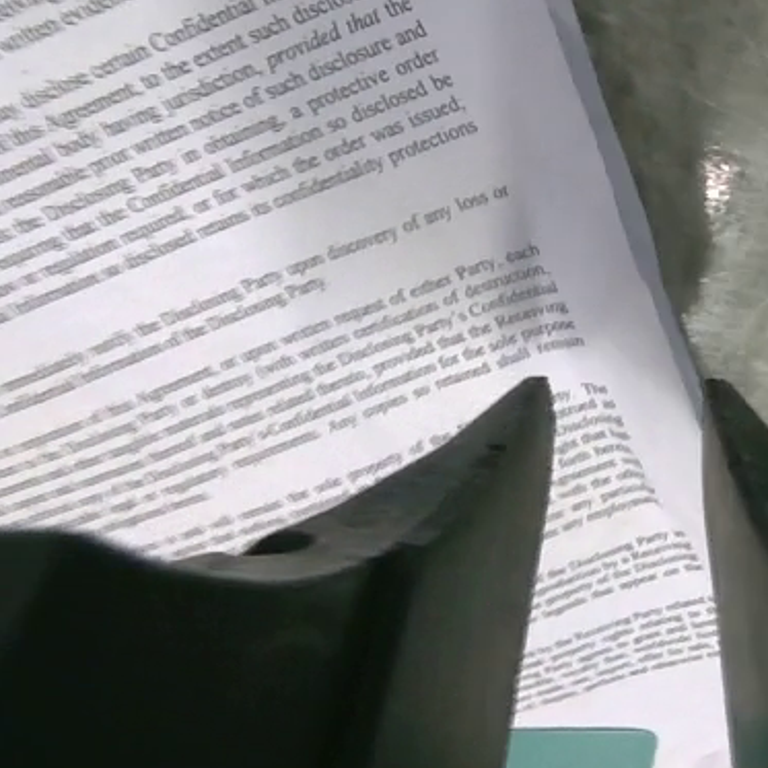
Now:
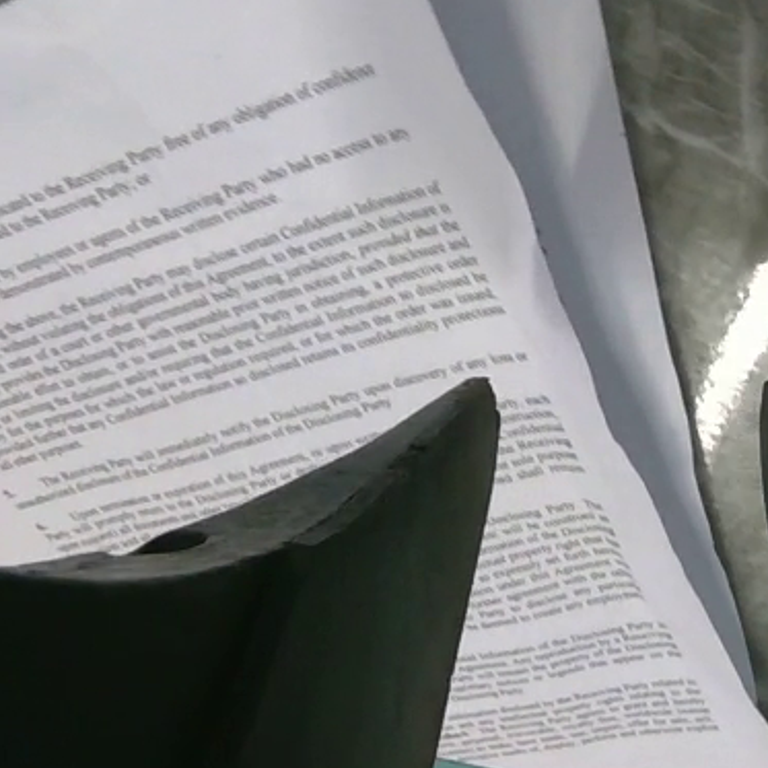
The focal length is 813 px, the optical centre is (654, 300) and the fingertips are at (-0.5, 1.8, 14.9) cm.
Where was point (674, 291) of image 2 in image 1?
[601, 44]
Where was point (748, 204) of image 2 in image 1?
out of view
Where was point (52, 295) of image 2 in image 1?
out of view
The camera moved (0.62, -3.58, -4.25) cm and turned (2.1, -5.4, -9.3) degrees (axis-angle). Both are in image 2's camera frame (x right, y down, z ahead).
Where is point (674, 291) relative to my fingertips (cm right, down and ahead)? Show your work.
Match in image 1: (601, 44)
Lens distortion: small
Corrected for the turn = (601, 44) rotated by (-2.1, 5.4, 9.3) degrees = (717, 77)
Shift in y = 77 − 291 = -214 px
Pixels from centre = 77 − 300 = -223 px
Depth = (focal length × move down − pixels from centre × move ahead) / shift = (813 × (-3.58) − (-223) × (-4.25)) / (-214) = (-2910.54 − 947.75) / (-214) = -3858.29 / (-214) = 18.0 cm
Right of the camera = (x − centre x) × depth / focal length = (674 − 654) × 18.0 / 813 = 0.4 cm
Down from the camera = (y − centre y) × depth / focal length = (291 − 300) × 18.0 / 813 = -0.2 cm
Offset = (right, down, depth) − fingertips = (0.4, -0.2, 18.0) − (-0.5, 1.8, 14.9) = (0.9, -2.0, 3.1) cm
Between the fingers? no
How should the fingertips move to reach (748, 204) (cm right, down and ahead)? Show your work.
Match in image 1: out of view, so can't triangulate
Estimated depth ≈ 16.9 cm
Right of the camera = (x − centre x) × depth / focal length = (748 − 654) × 16.9 / 813 = 2.0 cm
Down from the camera = (y − centre y) × depth / focal length = (204 − 300) × 16.9 / 813 = -2.0 cm
Offset = (right, down, depth) − fingertips = (2.0, -2.0, 16.9) − (-0.5, 1.8, 14.9) = (2.5, -3.8, 2.0) cm
Between the fingers? no
